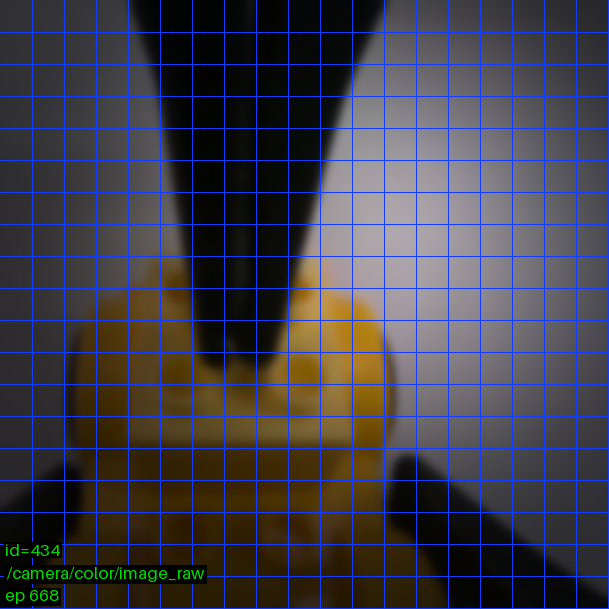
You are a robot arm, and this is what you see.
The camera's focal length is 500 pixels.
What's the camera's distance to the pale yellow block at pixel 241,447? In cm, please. ~7.1cm
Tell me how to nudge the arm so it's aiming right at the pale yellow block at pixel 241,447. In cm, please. 0.1cm to the right; 2.4cm up
